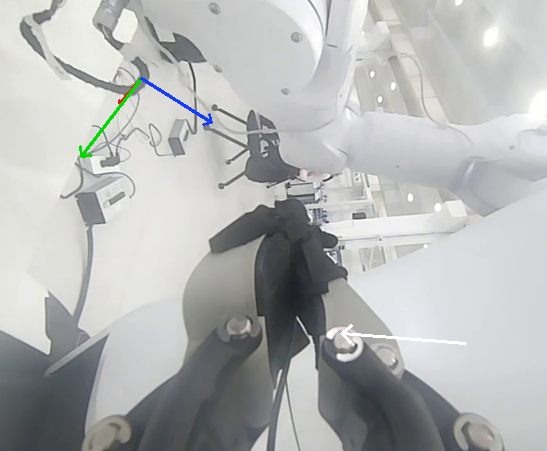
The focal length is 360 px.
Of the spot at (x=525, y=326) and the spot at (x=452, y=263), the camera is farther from the spot at (x=452, y=263).
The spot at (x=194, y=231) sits 260.6 centimeters from the camera.
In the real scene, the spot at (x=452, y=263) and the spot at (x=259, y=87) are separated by 23.7 centimeters, point to point.
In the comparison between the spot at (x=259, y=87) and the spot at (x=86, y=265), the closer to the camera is the spot at (x=259, y=87).
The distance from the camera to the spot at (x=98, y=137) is 169.2 centimeters.
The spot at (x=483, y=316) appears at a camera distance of 29.2 centimeters.
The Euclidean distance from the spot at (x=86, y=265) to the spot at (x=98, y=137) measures 58.2 centimeters.
